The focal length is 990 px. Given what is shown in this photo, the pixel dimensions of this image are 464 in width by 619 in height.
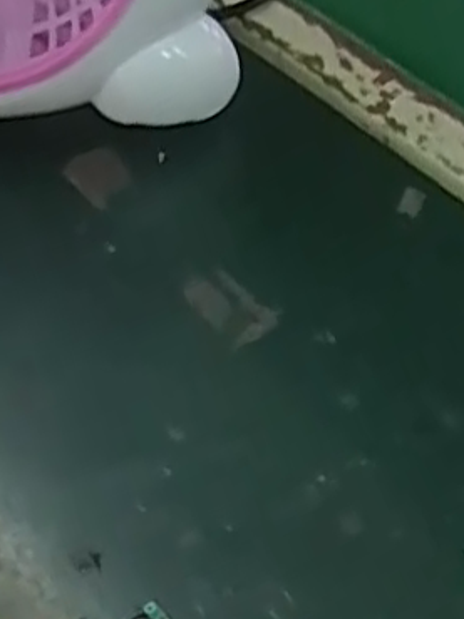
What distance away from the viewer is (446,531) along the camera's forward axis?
14.17 inches

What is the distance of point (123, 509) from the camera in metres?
0.366

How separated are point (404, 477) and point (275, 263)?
0.118m

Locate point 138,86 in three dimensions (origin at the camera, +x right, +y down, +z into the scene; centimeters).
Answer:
(-4.5, -10.6, 47.8)

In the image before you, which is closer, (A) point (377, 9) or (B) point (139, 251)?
(B) point (139, 251)

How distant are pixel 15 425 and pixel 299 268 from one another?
0.141m

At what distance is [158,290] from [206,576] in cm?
13.4

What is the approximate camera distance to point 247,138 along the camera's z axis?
497 mm

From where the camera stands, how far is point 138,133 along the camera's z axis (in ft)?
1.630

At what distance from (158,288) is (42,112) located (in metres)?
0.125

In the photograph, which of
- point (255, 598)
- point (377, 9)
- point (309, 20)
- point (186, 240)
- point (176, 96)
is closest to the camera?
point (255, 598)

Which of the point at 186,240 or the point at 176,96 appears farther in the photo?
the point at 176,96

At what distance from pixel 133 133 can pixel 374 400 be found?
192mm

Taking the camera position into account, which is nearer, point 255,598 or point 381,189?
point 255,598

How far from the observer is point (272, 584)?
0.349m

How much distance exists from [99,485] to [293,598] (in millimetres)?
85

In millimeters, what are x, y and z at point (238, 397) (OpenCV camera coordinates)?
(3, 35, 395)

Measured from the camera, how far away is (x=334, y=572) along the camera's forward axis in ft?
1.153

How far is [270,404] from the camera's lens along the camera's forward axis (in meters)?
0.392

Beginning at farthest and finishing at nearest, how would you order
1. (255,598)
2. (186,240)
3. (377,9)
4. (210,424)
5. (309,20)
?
1. (377,9)
2. (309,20)
3. (186,240)
4. (210,424)
5. (255,598)

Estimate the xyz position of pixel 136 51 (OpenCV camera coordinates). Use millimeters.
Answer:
(-44, -119, 462)

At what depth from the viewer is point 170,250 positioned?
0.445 m

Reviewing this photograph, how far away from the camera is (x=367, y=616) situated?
0.339 meters
